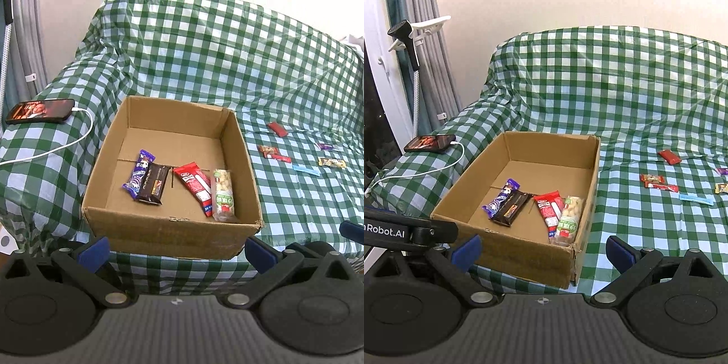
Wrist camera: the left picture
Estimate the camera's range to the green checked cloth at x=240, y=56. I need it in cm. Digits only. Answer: 64.5
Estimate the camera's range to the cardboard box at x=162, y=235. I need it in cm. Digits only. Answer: 31.1
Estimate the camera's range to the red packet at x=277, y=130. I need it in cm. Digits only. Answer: 68.3
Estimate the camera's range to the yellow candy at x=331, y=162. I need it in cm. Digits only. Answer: 61.6
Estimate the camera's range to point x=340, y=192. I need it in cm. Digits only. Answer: 52.4
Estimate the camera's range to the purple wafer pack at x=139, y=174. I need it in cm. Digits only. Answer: 42.0
